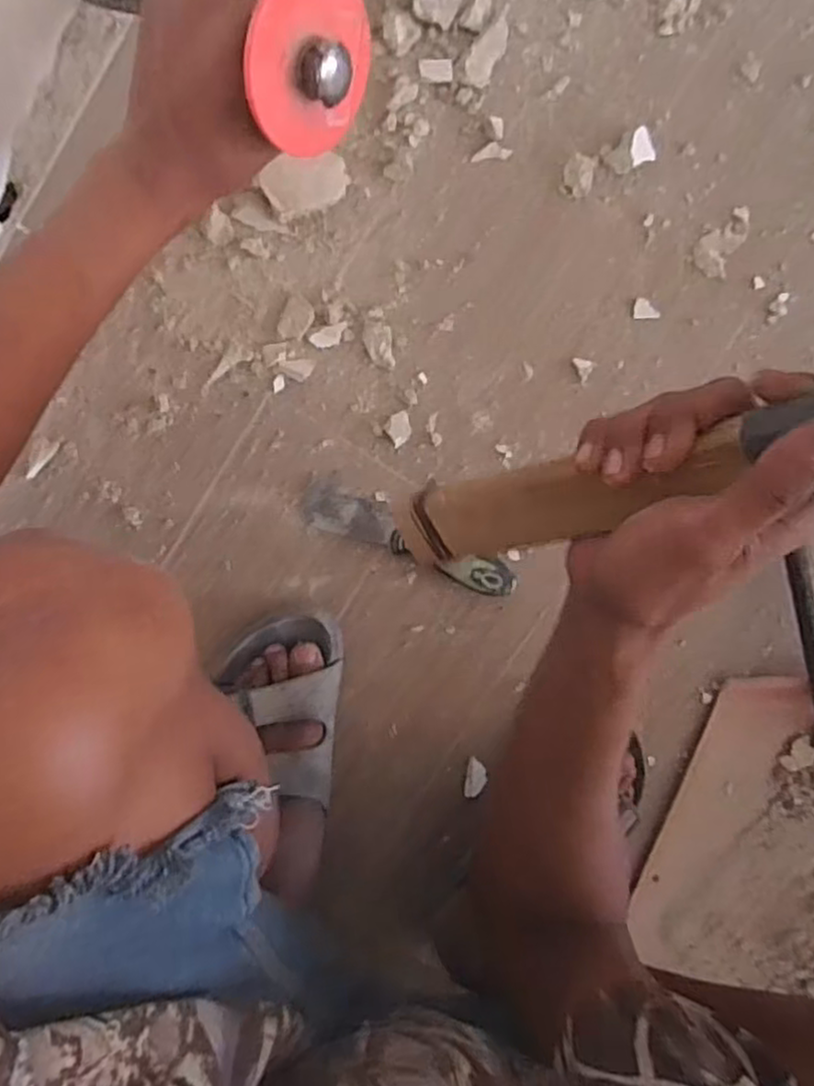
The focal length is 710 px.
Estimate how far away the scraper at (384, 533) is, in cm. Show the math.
Opposite edges: (304, 495), (516, 582)
True size ≈ 19.1 cm
Apparent size = √((516 − 304)² + (582 − 495)²) = 229 px
Distance from the camera = focal length × true size ÷ apparent size = 710 × 19.1 ÷ 229 = 59.2 cm
